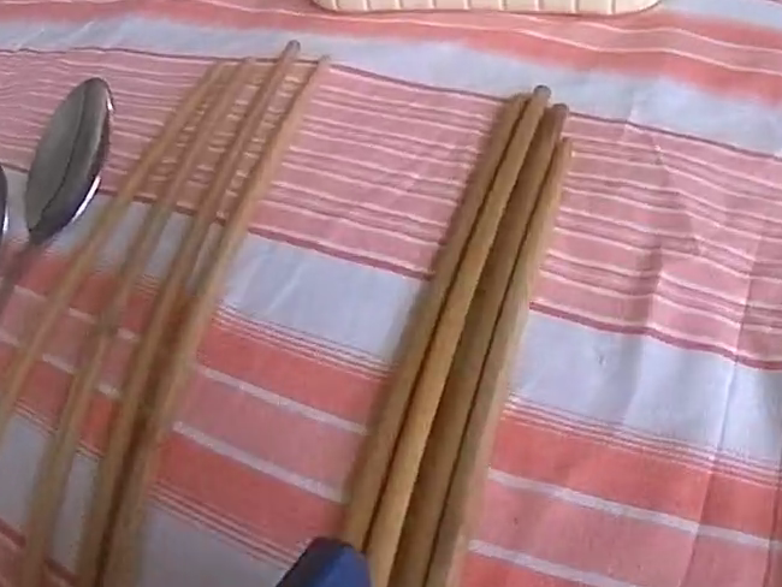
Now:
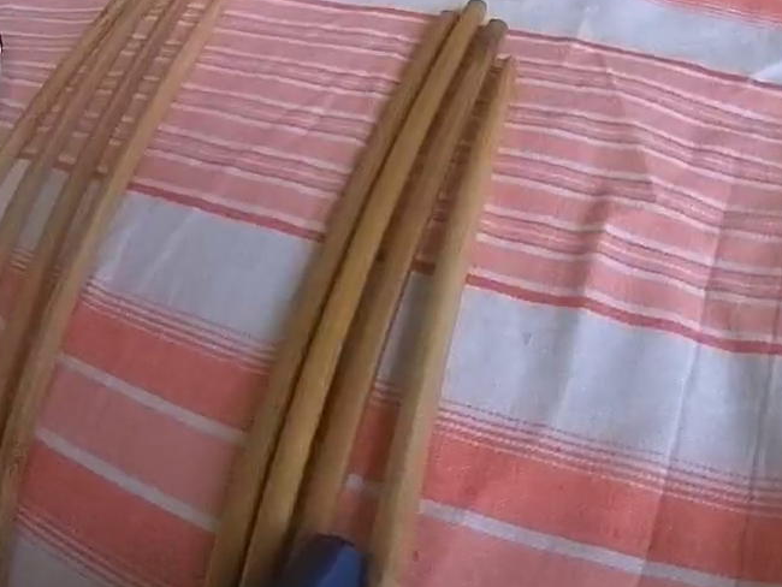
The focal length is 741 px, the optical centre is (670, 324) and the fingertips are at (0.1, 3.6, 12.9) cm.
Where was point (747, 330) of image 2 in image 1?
[774, 352]
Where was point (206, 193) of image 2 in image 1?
[321, 238]
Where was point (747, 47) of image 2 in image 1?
[769, 128]
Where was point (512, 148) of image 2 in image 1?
[581, 210]
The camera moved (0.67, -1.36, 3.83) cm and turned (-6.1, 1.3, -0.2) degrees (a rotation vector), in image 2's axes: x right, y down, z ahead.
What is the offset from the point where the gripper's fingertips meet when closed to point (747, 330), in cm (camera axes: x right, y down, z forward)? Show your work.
Same point in image 1: (774, 352)
Lens distortion: small
With the camera's turn undone = (774, 352) rotated by (6.1, -1.3, 0.2) degrees = (757, 273)
Disparity in y = 273 - 330 = -57 px
Pixels from centre = 273 - 324 = -51 px
Depth = (focal length · move down - pixels from centre · move ahead) / disparity = (741 · (-1.36) - (-51) · 3.83) / (-57) = (-1007.76 - (-195.33)) / (-57) = -812.43 / (-57) = 14.3 cm
Right of the camera = (x - centre x) · depth / focal length = (747 - 670) · 14.3 / 741 = 1.5 cm
Down from the camera = (y - centre y) · depth / focal length = (330 - 324) · 14.3 / 741 = 0.1 cm
Offset = (right, down, depth) - fingertips = (1.5, 0.1, 14.3) - (0.1, 3.6, 12.9) = (1.4, -3.5, 1.4) cm
If I closed now, would that point be between the fingertips? no
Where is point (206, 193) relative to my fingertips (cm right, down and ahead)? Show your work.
Same point in image 1: (321, 238)
Lens distortion: too large to triangulate
Depth by eye ≈ 14.7 cm
Right of the camera ≈ -10.9 cm
Down from the camera ≈ -3.1 cm
Offset = (right, down, depth) - fingertips = (-10.9, -3.1, 14.7) - (0.1, 3.6, 12.9) = (-11.0, -6.7, 1.8) cm
If I closed now, would that point be between the fingertips? no
